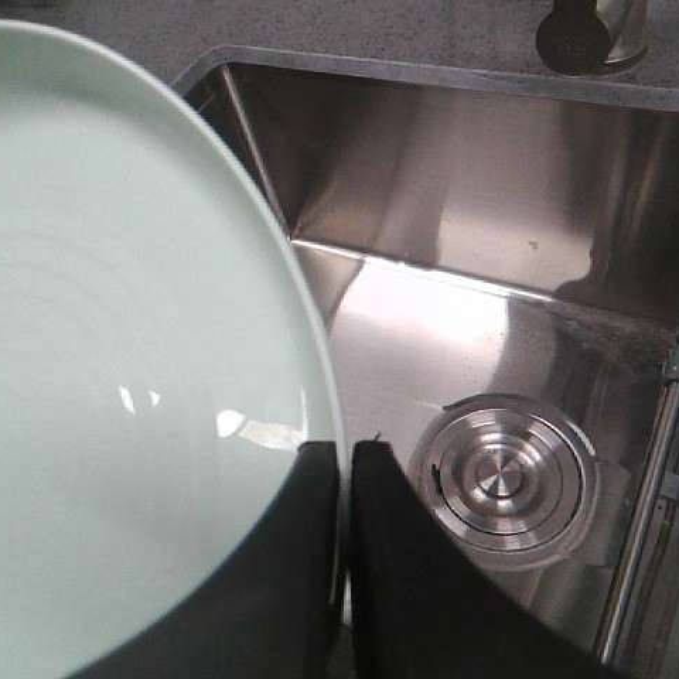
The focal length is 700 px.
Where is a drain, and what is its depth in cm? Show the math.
Pixel: (504, 466)
Endpoints: (440, 415), (579, 535)
Size in the image = √((579 − 440)² + (535 − 415)²) = 184 px
Physical size ≈ 13.3 cm
Distance from the camera = focal length × physical size ÷ size in the image = 700 × 13.3 ÷ 184 = 50.6 cm
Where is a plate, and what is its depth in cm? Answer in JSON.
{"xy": [113, 371], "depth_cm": 16.8}
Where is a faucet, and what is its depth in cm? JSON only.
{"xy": [589, 36], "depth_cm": 39.2}
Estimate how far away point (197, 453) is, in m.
0.160
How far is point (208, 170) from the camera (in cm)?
15.3
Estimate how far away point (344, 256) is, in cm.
68.6
